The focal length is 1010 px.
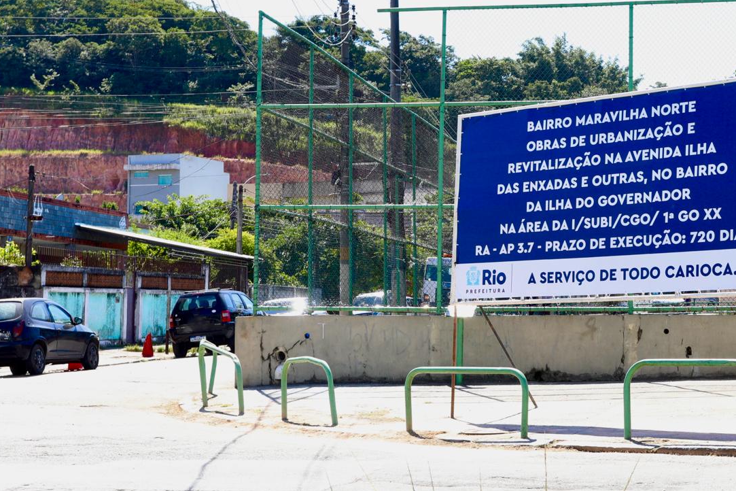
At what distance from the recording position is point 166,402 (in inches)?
554

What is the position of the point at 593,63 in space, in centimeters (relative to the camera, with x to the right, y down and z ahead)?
(316, -254, 1404)

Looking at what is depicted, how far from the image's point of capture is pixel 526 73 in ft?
45.8

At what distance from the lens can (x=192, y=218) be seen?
211 feet

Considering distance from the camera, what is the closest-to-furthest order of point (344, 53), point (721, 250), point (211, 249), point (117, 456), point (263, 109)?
point (117, 456) → point (721, 250) → point (263, 109) → point (344, 53) → point (211, 249)

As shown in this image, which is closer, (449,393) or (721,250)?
(721,250)

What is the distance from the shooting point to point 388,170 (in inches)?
707

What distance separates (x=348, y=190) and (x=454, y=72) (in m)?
3.27

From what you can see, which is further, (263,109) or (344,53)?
(344,53)

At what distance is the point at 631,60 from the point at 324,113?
4.82 metres

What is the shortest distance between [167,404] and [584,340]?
5.79m

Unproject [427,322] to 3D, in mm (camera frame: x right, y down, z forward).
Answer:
(844, 1088, 14212)

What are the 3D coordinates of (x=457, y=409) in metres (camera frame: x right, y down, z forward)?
(1.01, 1.87, 11.48)

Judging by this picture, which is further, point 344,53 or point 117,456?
point 344,53

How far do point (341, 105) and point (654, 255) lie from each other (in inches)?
224

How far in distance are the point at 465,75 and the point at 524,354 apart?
4050mm

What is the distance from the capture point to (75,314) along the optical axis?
29.3 m

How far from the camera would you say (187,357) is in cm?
2534

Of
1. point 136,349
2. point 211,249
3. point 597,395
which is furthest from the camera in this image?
point 211,249

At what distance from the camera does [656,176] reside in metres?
10.5

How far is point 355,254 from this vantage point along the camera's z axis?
16567 mm

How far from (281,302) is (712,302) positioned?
6159 mm

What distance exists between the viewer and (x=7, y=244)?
32052mm
